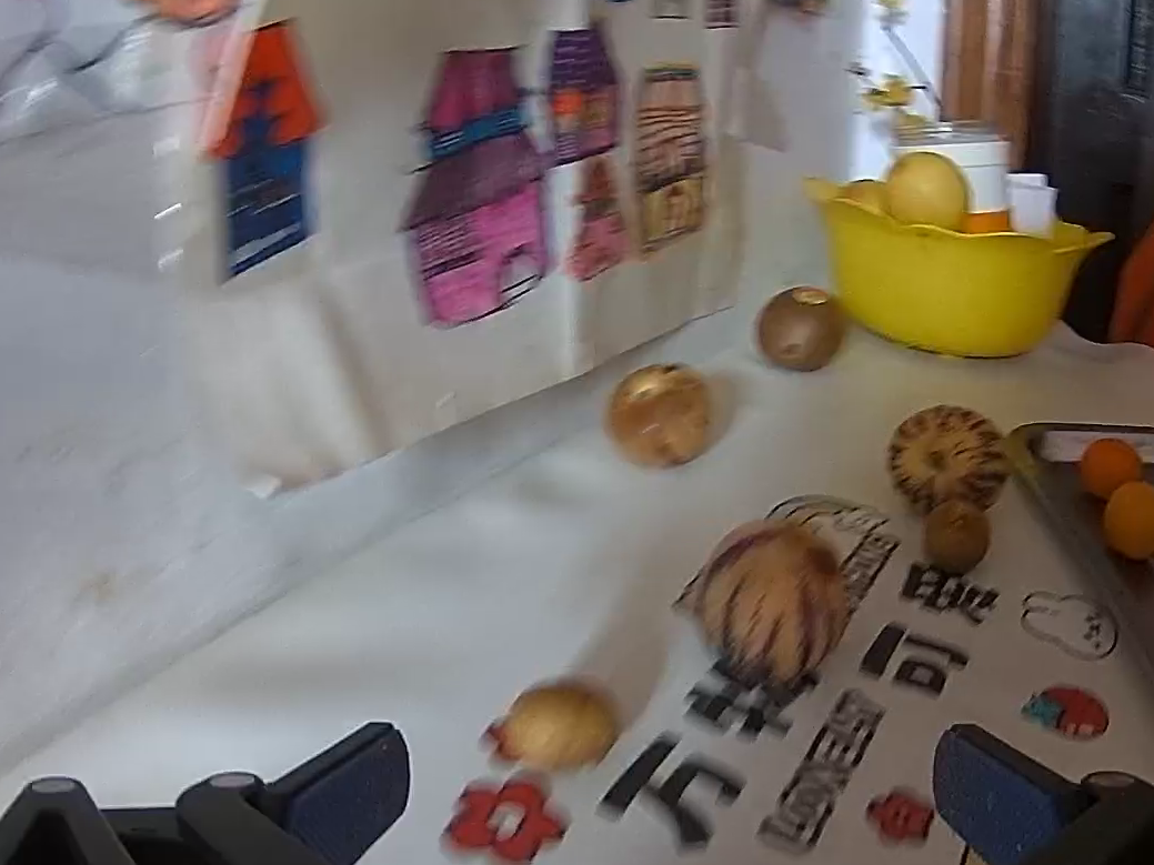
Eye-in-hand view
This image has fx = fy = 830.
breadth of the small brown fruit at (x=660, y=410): 4.6 centimeters.
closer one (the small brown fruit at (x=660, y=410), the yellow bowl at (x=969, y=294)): The small brown fruit.
